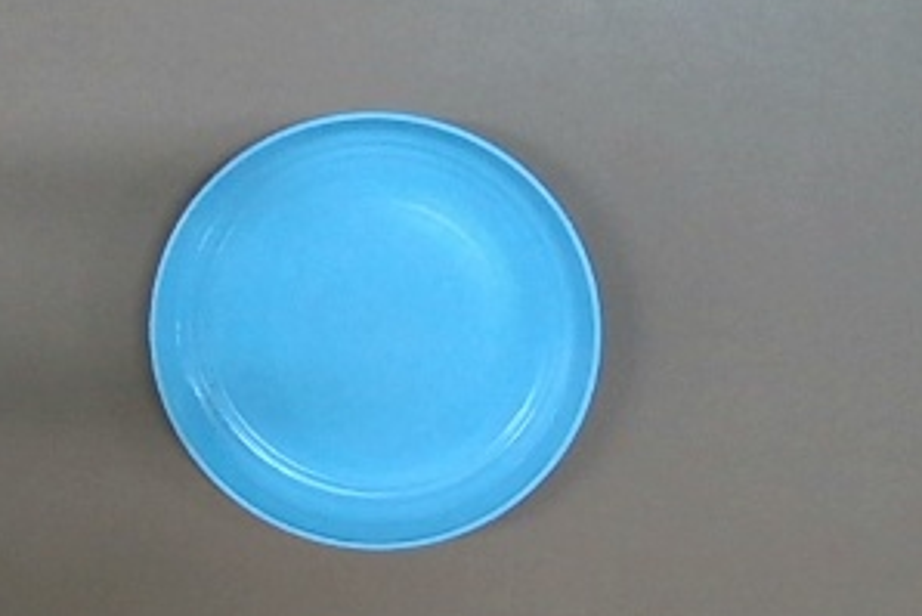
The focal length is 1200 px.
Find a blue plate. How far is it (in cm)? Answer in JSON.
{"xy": [379, 329], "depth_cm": 54.4}
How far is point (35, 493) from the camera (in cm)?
58.0
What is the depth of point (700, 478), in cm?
55.4
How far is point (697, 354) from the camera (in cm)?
54.1
